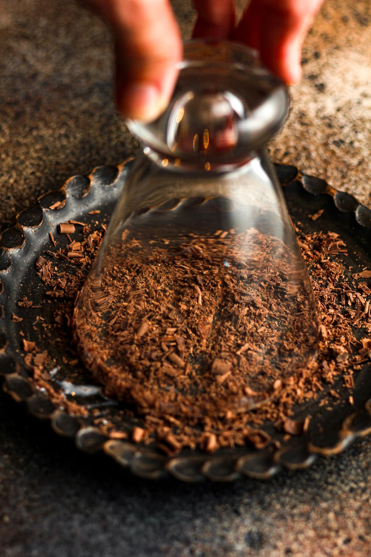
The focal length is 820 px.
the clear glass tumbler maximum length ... 10 cm
